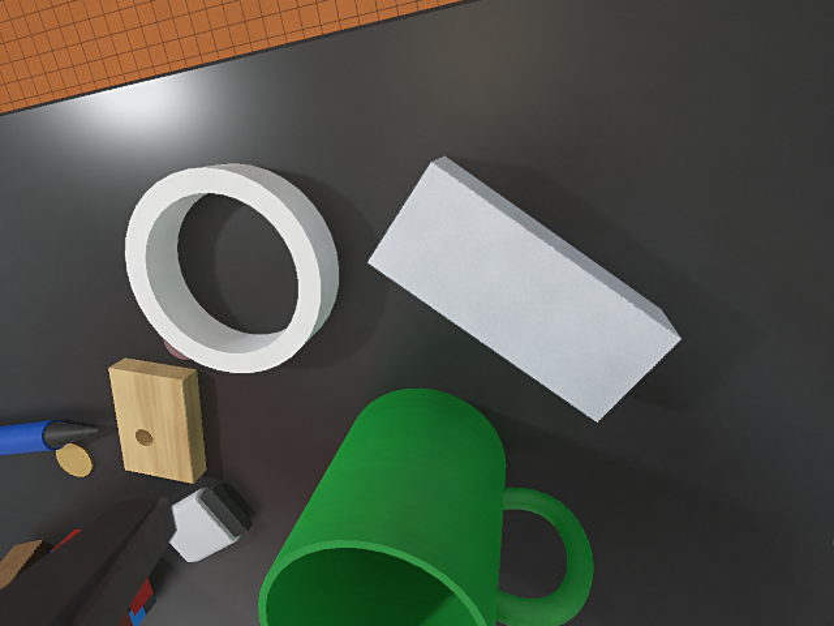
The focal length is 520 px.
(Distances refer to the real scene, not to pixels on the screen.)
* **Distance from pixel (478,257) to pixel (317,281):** 7.4 cm
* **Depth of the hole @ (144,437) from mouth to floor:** 0.9 cm
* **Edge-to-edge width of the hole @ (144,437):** 1.1 cm
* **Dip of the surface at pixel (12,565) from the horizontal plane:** 90 degrees
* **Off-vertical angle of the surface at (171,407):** 90 degrees
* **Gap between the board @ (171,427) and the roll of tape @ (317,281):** 2.4 cm
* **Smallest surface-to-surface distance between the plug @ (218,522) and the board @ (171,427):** 0.8 cm
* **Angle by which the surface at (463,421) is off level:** 90 degrees
